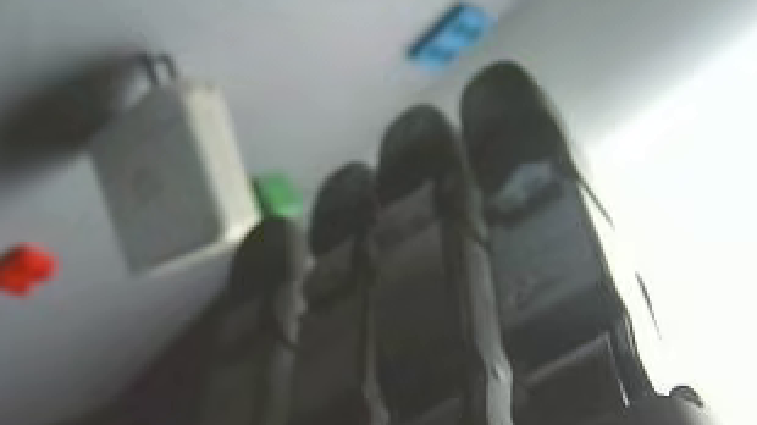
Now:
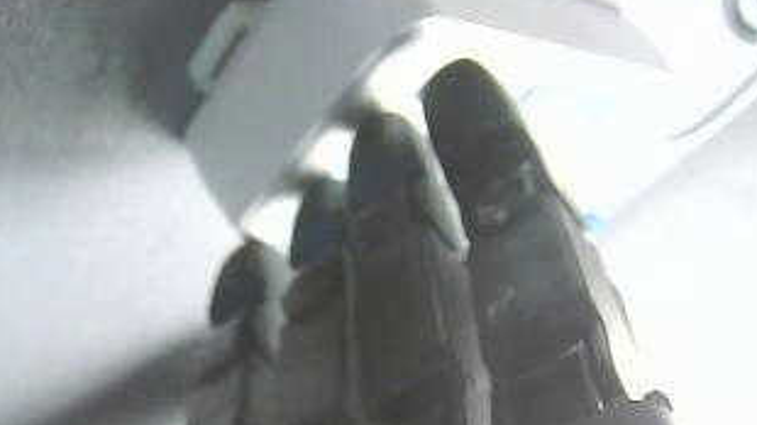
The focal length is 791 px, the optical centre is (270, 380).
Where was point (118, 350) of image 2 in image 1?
out of view
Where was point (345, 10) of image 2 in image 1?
out of view
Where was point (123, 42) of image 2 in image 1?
out of view
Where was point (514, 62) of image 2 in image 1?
out of view
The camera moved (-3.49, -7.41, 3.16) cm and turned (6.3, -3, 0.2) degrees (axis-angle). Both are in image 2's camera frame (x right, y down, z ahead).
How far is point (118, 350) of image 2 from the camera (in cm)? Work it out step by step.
Match in image 1: out of view, so can't triangulate
Estimated depth ≈ 28.3 cm
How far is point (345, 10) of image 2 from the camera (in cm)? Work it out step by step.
Match in image 1: out of view, so can't triangulate
Estimated depth ≈ 15.4 cm
